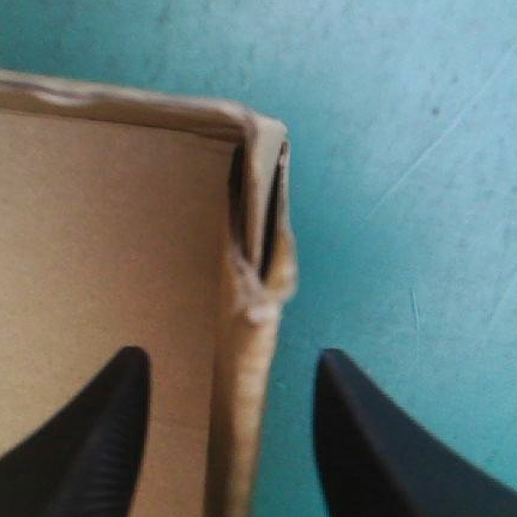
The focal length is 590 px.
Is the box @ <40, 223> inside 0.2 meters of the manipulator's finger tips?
yes

